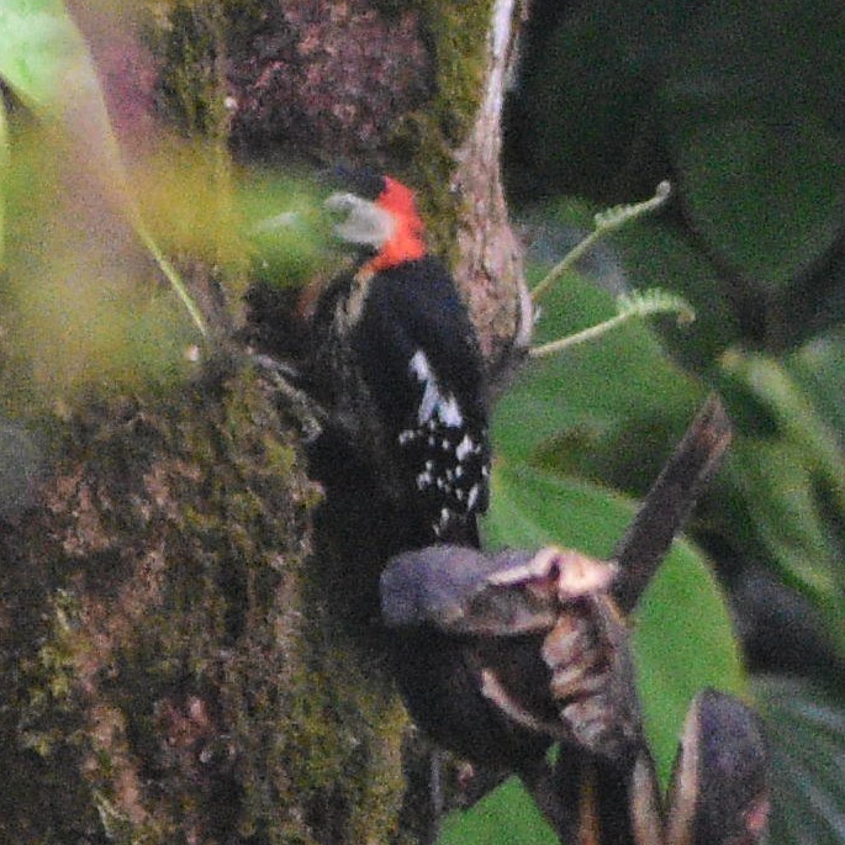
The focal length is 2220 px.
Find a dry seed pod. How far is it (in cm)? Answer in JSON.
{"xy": [511, 651], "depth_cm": 68.5}
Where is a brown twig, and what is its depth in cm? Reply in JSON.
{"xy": [671, 501], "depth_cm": 68.3}
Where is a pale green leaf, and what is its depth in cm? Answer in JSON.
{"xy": [10, 9], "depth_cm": 61.2}
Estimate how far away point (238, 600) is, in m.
0.970
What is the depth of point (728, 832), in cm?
66.8
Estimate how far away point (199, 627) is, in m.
0.954
